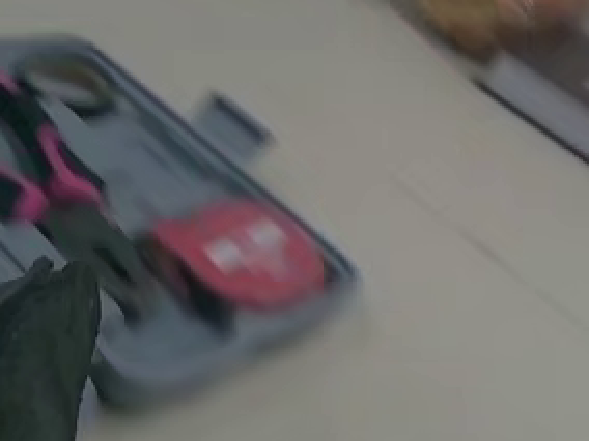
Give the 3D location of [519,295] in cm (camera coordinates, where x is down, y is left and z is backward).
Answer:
(3.8, -11.4, -41.1)

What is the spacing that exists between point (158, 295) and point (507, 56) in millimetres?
424

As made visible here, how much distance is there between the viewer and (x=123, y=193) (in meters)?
0.33

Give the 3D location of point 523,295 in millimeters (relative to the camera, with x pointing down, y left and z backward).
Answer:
(38, -117, -412)

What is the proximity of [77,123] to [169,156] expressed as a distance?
4.1cm

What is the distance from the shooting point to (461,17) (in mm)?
673

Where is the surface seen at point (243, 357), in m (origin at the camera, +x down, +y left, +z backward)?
(0.047, 0.017, -0.282)

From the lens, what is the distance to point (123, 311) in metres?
0.28

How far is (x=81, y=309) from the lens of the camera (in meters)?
0.10

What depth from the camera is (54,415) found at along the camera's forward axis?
8.5 centimetres

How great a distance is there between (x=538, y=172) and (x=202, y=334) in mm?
337

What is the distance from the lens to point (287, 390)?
295 millimetres

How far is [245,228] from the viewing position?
0.33 m

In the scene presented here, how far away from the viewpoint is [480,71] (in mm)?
677

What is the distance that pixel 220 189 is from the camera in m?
0.36
